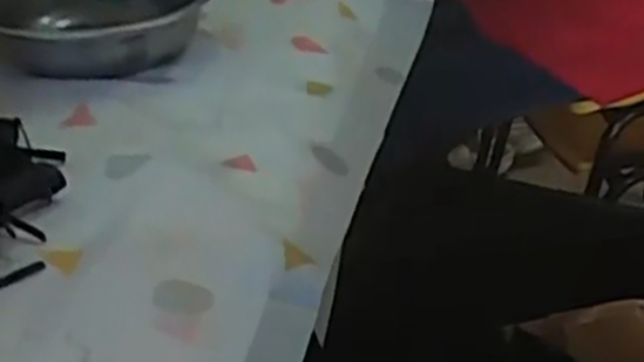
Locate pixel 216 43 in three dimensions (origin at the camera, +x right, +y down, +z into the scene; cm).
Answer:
(-8.9, -11.9, 81.1)

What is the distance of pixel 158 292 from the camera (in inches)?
20.24

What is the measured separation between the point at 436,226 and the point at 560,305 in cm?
21.6

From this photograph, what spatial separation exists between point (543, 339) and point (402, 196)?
0.815 feet

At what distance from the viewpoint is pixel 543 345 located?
3.533 ft

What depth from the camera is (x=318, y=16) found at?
85.8 centimetres

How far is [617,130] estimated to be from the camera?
1111 millimetres

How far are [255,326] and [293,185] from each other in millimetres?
141

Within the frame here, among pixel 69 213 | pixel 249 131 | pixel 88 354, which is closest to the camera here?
pixel 88 354

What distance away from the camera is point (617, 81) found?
1.186 metres

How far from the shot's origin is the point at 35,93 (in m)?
0.706

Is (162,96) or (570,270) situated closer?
(162,96)

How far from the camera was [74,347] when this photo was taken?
48.1 centimetres

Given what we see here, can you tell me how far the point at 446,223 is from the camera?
104.9 centimetres

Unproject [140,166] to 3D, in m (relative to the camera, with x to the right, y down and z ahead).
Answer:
(-0.116, -0.009, 0.615)

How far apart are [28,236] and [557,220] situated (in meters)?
0.654

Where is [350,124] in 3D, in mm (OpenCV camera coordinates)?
(23, -45, 721)

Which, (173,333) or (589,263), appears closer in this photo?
(173,333)

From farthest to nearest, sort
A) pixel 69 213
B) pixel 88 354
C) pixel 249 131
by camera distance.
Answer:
pixel 249 131, pixel 69 213, pixel 88 354

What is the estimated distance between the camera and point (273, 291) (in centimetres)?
52.8

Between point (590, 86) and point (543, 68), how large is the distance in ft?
0.306

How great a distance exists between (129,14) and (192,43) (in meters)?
0.078

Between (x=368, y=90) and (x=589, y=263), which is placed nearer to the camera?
(x=368, y=90)
